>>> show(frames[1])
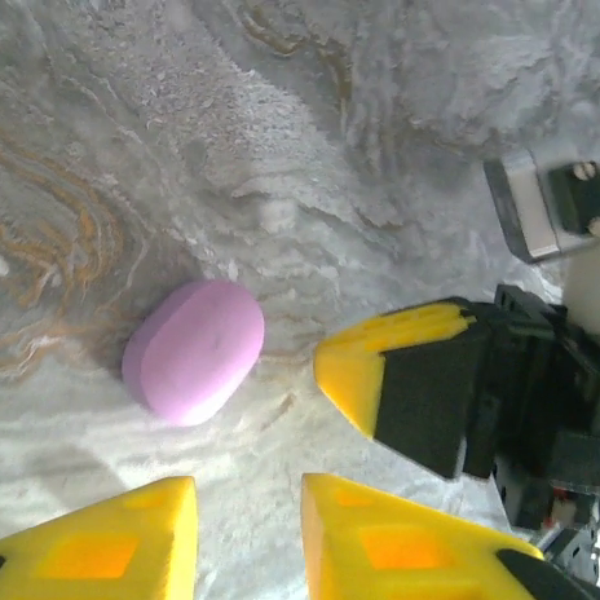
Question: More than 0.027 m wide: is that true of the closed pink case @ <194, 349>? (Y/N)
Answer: Y

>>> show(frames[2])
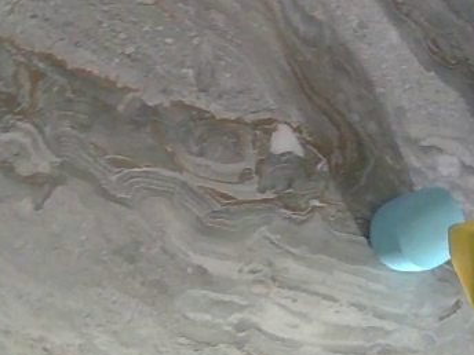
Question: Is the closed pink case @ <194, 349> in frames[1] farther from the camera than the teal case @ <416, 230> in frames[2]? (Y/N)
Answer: N

